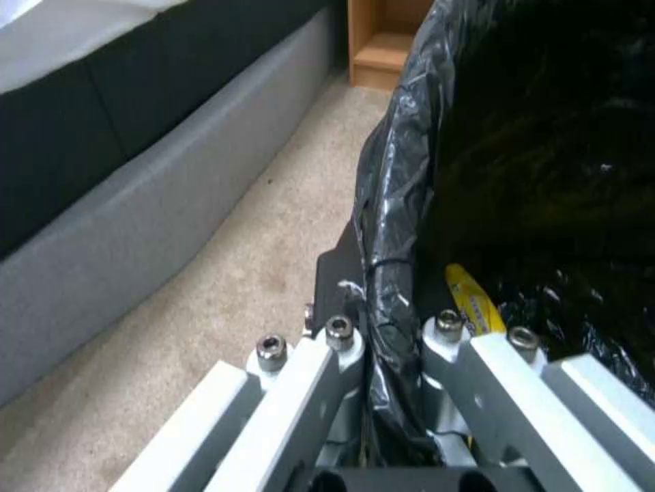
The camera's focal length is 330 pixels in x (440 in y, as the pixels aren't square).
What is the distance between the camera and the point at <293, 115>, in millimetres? Approximately 855 mm.
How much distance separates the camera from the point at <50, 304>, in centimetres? 45.9 cm.
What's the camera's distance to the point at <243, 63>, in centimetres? 66.1 cm, roughly.
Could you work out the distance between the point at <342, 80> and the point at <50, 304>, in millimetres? It comes to 854 mm.
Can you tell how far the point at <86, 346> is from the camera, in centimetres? Approximately 53.5 cm.
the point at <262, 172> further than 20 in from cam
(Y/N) Y
